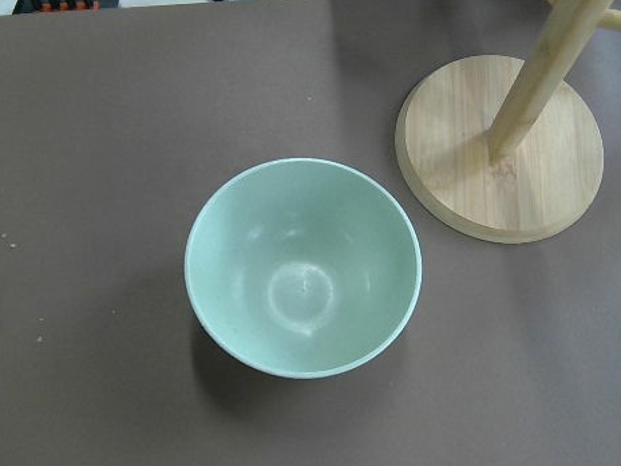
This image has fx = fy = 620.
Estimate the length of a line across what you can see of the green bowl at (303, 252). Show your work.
Actual size ≈ 13.2 cm
Edge pixels: (185, 268), (420, 268)
Size in the image = 420 − 185 = 235 px
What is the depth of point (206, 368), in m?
0.383
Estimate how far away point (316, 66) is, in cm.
46.4
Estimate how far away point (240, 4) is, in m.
0.480
